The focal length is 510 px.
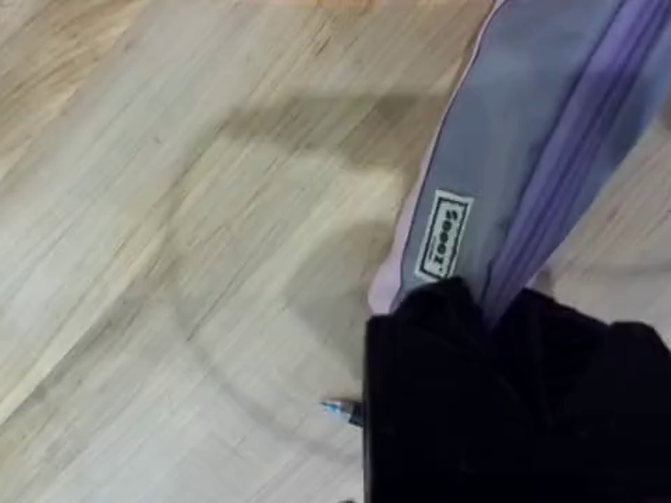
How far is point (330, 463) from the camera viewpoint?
29.9 centimetres

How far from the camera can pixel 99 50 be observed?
28.0cm

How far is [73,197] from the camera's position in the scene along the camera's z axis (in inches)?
11.51

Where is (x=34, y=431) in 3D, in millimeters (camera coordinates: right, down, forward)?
(-182, 109, 314)

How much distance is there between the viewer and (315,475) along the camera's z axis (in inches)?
11.86

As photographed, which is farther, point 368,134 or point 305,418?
point 305,418

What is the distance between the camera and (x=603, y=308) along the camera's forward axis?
0.27 m

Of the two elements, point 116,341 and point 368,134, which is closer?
point 368,134

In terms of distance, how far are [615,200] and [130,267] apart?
269 millimetres

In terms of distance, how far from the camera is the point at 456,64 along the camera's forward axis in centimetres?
26.3

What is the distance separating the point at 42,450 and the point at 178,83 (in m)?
0.23

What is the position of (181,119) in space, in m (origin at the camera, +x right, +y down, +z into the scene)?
(-0.084, -0.072, 0.281)

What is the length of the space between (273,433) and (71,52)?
9.46 inches

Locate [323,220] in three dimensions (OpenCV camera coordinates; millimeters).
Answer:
(-6, -17, 281)

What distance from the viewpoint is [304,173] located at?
27.8cm

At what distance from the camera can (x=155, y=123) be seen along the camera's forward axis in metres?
0.28

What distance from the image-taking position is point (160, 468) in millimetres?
310

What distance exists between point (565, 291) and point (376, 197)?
115mm

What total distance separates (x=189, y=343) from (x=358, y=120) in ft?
0.52

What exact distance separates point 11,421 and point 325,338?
0.20 m
